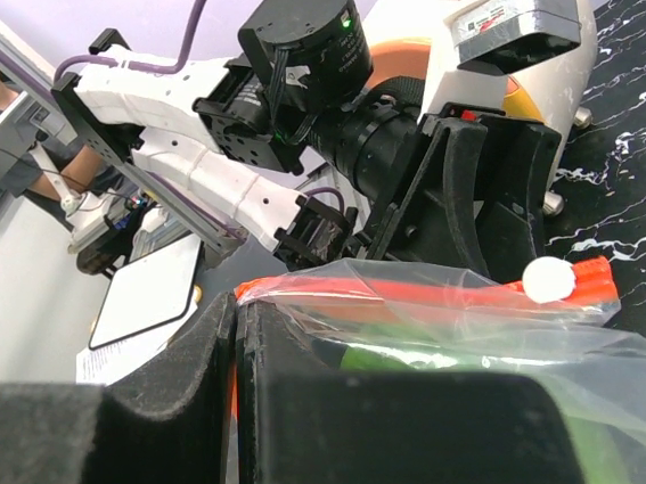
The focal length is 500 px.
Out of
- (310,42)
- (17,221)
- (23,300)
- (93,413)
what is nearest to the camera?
(93,413)

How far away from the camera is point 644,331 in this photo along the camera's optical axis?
1.378ft

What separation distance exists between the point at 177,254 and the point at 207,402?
3.111 ft

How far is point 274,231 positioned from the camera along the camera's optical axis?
21.13 inches

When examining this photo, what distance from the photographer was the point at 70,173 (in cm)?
140.9

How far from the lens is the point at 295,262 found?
55.1cm

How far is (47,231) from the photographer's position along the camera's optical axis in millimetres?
2602

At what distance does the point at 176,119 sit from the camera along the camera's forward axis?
0.41 metres

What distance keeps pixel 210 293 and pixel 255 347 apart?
802 millimetres

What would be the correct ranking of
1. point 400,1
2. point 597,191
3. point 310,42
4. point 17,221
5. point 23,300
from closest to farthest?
1. point 310,42
2. point 400,1
3. point 597,191
4. point 23,300
5. point 17,221

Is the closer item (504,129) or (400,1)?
(504,129)

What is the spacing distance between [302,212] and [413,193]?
0.30m

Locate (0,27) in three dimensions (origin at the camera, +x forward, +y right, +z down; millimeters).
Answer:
(652, -460, -307)

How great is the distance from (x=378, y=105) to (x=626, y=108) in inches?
15.50

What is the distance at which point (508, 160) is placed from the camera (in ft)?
0.93

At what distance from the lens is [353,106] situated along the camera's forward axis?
313mm

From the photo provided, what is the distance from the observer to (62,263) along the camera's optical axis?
2.58 m

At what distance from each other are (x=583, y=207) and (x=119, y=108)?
0.47m

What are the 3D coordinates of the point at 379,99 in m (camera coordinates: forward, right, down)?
(0.320, 0.035, -0.091)

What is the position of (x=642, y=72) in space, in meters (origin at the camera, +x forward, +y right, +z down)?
(0.592, 0.355, -0.190)

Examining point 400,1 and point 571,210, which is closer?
point 400,1

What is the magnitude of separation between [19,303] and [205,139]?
240.3 centimetres
